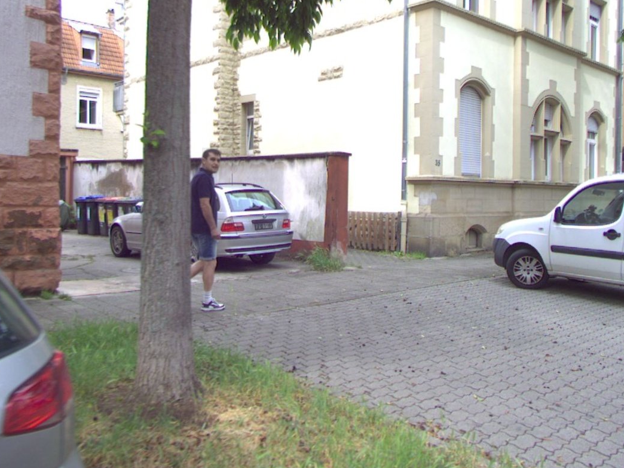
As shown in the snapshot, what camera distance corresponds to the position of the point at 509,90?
15.2 metres

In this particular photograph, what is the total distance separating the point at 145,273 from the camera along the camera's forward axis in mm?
9298

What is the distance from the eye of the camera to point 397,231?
13570 millimetres

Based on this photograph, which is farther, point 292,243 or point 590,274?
point 292,243

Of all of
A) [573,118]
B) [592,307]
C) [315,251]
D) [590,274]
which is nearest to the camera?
[592,307]

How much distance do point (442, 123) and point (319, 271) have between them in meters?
5.09

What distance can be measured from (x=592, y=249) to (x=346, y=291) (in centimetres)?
338

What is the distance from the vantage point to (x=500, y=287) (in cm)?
916

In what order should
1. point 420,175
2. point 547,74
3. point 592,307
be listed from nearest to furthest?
point 592,307 < point 420,175 < point 547,74

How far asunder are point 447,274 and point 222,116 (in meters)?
9.66

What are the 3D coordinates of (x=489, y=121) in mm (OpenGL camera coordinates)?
(4278, 2631, -14658)

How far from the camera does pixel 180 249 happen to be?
3.46 meters

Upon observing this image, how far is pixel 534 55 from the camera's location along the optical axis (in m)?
15.6

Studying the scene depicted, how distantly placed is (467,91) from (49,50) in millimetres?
10014

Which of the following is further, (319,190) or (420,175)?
(420,175)

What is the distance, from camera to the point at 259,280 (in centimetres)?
890

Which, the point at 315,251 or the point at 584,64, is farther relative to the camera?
the point at 584,64

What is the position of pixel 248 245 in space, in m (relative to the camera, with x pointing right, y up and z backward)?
(-1.06, -0.17, -9.70)

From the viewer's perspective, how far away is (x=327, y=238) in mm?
10808

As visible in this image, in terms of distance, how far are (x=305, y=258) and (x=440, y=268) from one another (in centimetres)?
247

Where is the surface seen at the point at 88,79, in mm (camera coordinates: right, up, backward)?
(-12832, 8512, -32700)

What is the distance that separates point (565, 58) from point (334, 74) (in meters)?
6.84

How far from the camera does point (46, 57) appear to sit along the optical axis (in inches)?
275
